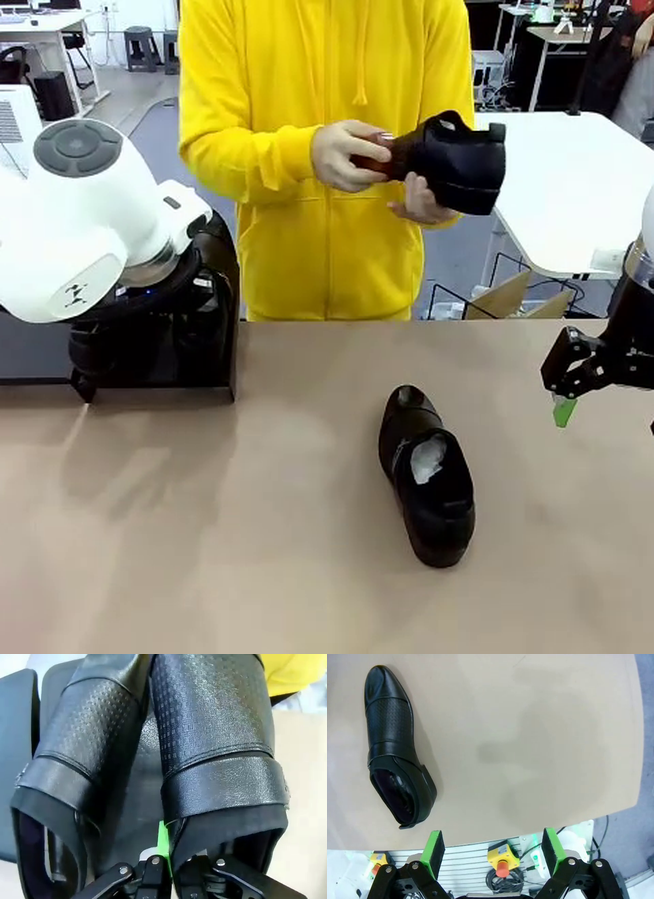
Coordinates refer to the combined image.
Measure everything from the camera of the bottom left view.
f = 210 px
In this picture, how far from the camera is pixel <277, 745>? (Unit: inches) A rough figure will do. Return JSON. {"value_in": 11}
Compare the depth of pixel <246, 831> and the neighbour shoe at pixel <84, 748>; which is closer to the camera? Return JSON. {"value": "pixel <246, 831>"}
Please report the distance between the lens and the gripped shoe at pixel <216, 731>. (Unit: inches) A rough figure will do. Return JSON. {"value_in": 4}
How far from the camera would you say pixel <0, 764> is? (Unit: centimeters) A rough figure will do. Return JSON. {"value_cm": 21}
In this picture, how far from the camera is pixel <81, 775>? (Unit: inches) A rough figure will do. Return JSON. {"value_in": 5}
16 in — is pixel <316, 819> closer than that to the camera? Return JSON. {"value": true}
